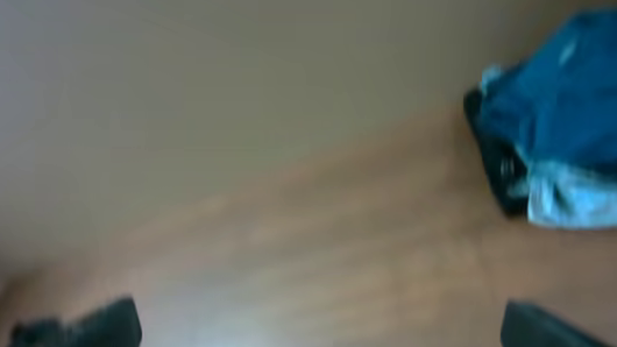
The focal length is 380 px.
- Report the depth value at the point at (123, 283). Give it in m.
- 0.760 meters.
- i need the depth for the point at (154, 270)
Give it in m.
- The camera is 0.743 meters from the point at (154, 270).
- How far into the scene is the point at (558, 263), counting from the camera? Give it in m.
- 0.405 meters.
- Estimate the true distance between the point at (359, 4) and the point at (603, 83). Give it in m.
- Somewhere around 0.337 meters.
